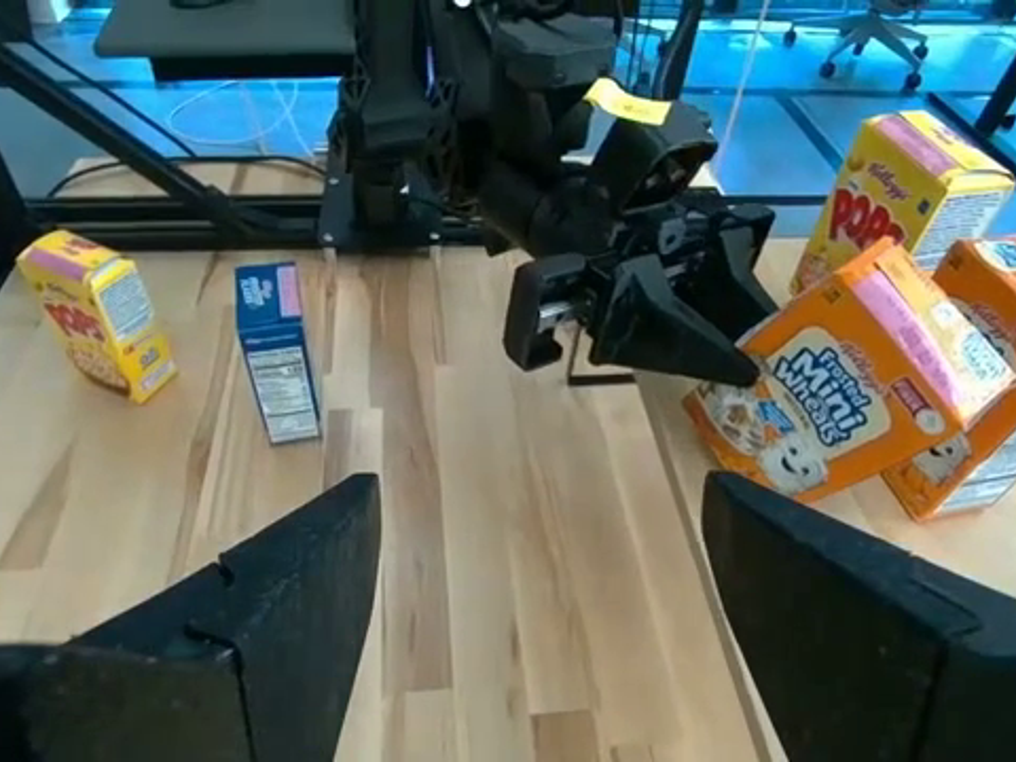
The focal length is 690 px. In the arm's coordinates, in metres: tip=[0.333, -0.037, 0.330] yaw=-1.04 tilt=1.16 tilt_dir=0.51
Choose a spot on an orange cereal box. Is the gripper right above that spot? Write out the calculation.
Orange cereal box: at (883, 373)
Going straight down, the gripper lands: below the picture
Error right in the picture ≈ 0.146 m
Error up in the picture ≈ 0.124 m
Picture right, in the arm's axes = (cos(yaw), sin(yaw)) = (cos(-1.04), sin(-1.04)) = (0.506, -0.862)
Picture up, in the arm's axes = (-sin(yaw), cos(yaw)) = (0.862, 0.506)
Move = error right * picture right + error up * picture up = 0.146 * (0.506, -0.862) + 0.124 * (0.862, 0.506) = (0.181, -0.063) m
Target = tip + move = (0.333, -0.037) + (0.181, -0.063) = (0.514, -0.100) m
Length of the move = sqrt(0.181^2 + (-0.063)^2) = 0.192 m
Lined up (within 0.02 m)? 0.192 >= 0.02, so no
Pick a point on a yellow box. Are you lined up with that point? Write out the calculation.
Yellow box: at (921, 191)
Going straight down, the gripper lands: below the picture
Error right in the picture ≈ 0.215 m
Error up in the picture ≈ 0.252 m
Picture right, in the arm's axes = (cos(yaw), sin(yaw)) = (cos(-1.04), sin(-1.04)) = (0.506, -0.862)
Picture up, in the arm's axes = (-sin(yaw), cos(yaw)) = (0.862, 0.506)
Move = error right * picture right + error up * picture up = 0.215 * (0.506, -0.862) + 0.252 * (0.862, 0.506) = (0.326, -0.058) m
Target = tip + move = (0.333, -0.037) + (0.326, -0.058) = (0.659, -0.095) m
Length of the move = sqrt(0.326^2 + (-0.058)^2) = 0.331 m
Lined up (within 0.02 m)? 0.331 >= 0.02, so no
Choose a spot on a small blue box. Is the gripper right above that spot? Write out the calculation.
Small blue box: at (271, 335)
Going straight down, the gripper lands: below the picture
Error right in the picture ≈ -0.142 m
Error up in the picture ≈ 0.283 m
Picture right, in the arm's axes = (cos(yaw), sin(yaw)) = (cos(-1.04), sin(-1.04)) = (0.506, -0.862)
Picture up, in the arm's axes = (-sin(yaw), cos(yaw)) = (0.862, 0.506)
Move = error right * picture right + error up * picture up = -0.142 * (0.506, -0.862) + 0.283 * (0.862, 0.506) = (0.172, 0.266) m
Target = tip + move = (0.333, -0.037) + (0.172, 0.266) = (0.505, 0.229) m
Length of the move = sqrt(0.172^2 + 0.266^2) = 0.317 m
Lined up (within 0.02 m)? 0.317 >= 0.02, so no
